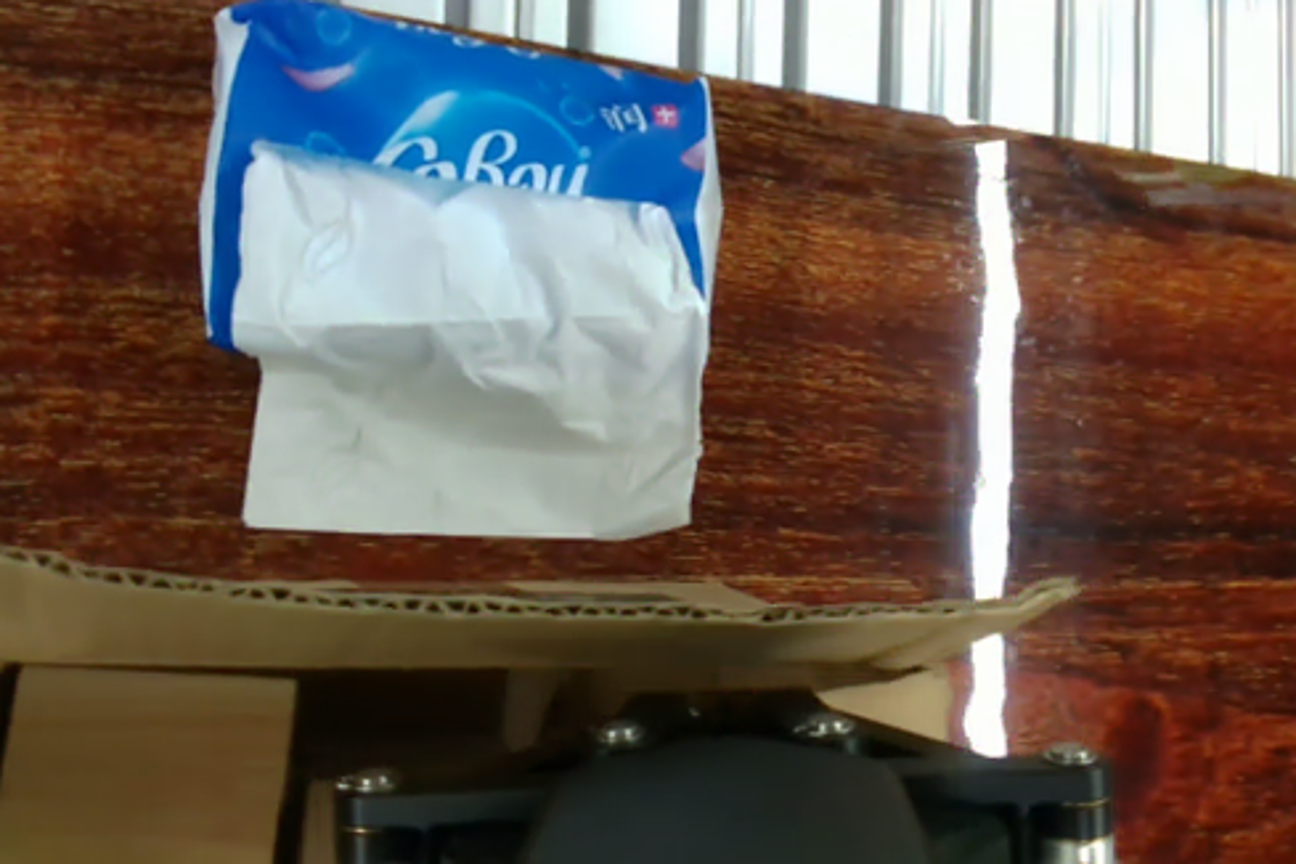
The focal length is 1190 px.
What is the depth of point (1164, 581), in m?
0.49
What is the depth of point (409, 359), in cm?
34.1
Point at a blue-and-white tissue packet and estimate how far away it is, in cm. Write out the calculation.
Location: (465, 184)
Edges: (203, 256), (708, 300)
Apparent size = sqrt((708 - 203)^2 + (300 - 256)^2) = 507 px
Actual size ≈ 13.8 cm
Distance from the camera = focal length * actual size / apparent size = 1190 * 13.8 / 507 = 32.4 cm
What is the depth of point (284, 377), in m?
0.36
